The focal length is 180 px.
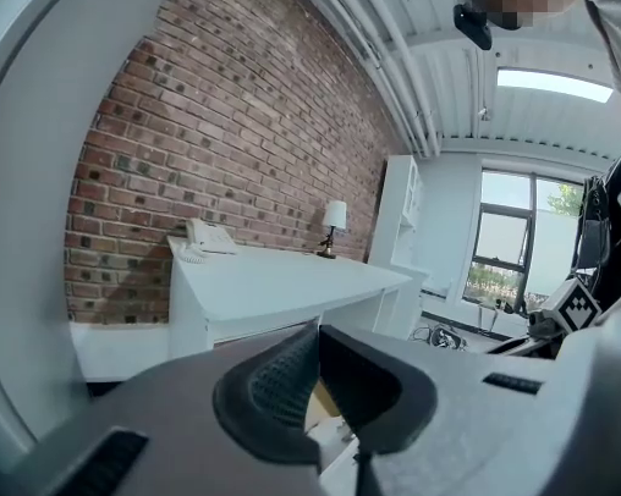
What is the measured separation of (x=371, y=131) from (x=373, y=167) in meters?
0.361

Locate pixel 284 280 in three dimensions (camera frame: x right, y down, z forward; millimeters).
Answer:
(-70, 87, 486)

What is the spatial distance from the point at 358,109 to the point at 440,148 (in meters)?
1.992

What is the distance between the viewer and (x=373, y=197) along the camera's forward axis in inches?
71.12

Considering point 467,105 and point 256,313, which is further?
point 467,105

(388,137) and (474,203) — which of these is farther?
(474,203)

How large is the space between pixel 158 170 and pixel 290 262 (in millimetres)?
628

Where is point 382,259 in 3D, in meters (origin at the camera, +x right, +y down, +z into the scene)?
(0.709, 0.119, 1.765)

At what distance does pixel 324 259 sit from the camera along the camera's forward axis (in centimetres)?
109.7

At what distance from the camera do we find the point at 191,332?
1.180 ft

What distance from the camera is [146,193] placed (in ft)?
1.736

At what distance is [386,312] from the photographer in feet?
3.754

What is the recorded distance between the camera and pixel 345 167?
135.1 cm

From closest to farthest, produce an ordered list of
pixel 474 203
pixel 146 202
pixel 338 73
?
pixel 146 202 → pixel 338 73 → pixel 474 203

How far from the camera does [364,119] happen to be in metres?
1.414

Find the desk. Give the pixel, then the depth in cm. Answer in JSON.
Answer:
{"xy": [275, 281], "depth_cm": 45.6}

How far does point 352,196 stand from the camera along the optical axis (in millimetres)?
1513

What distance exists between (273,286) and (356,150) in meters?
1.426
